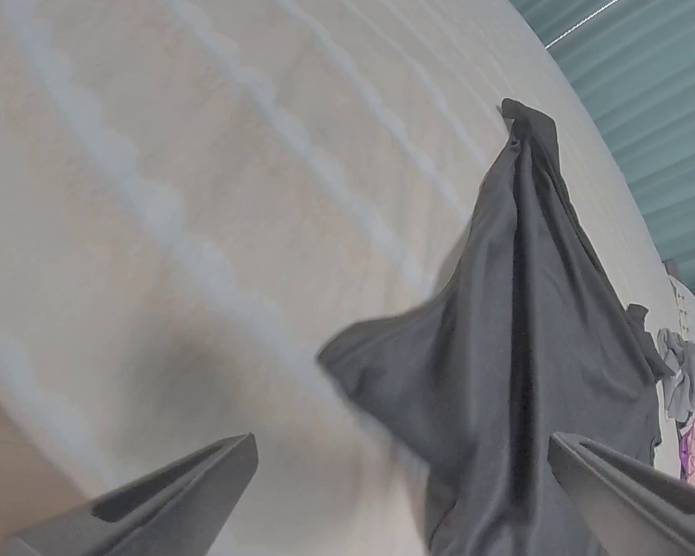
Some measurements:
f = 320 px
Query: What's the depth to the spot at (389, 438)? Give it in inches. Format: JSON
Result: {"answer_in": 5}
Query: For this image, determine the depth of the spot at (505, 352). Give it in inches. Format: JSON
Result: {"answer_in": 7}
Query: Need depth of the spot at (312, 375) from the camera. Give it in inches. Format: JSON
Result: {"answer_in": 5}
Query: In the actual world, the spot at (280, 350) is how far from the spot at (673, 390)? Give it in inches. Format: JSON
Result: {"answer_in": 31}
